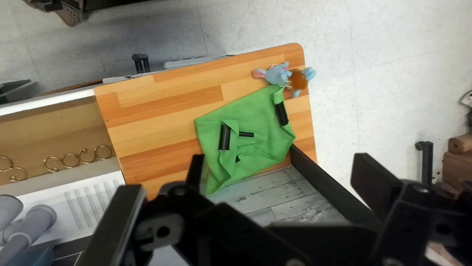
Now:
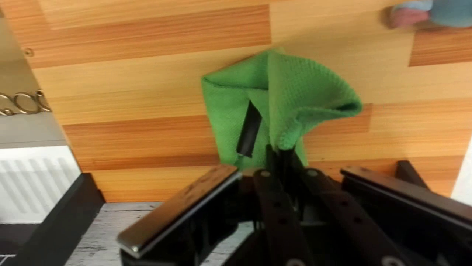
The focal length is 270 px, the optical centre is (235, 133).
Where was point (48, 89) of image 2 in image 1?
[115, 138]
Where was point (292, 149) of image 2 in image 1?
on the gripper
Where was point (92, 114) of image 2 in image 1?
[138, 148]
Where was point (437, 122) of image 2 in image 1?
[298, 123]
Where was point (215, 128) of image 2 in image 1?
[205, 142]
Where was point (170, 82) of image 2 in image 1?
[180, 124]
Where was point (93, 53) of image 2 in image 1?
[141, 116]
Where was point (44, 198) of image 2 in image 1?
[99, 212]
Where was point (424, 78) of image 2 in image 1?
[287, 106]
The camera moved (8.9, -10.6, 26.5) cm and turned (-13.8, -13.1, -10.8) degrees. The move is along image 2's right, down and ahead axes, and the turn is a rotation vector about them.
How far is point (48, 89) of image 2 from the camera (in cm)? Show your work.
Same point in image 1: (115, 138)
Lens distortion: small
Without the rotation = (115, 138) rotated by (13.8, 13.1, 10.8) degrees = (188, 58)
Shift in x = 188 - 48 = 140 px
Pixels from centre = 188 - 235 = -47 px
Depth = (focal length * move right - pixels from centre * move ahead) / shift = (270 * 8.9 - (-47) * 26.5) / 140 = (2403 - (-1245.5)) / 140 = 3648.5 / 140 = 26.1 cm
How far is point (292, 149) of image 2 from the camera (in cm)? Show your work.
Same point in image 1: it moves with the camera, so can't triangulate
Depth by eye: about 15.3 cm
